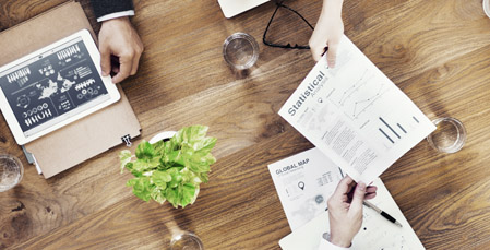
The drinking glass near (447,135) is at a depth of 129.5 cm.
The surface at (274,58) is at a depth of 129.1 cm.
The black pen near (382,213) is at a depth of 126.2 cm.
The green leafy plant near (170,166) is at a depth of 106.6 cm.
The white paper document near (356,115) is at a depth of 124.5 cm.
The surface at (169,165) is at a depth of 106.4 cm.
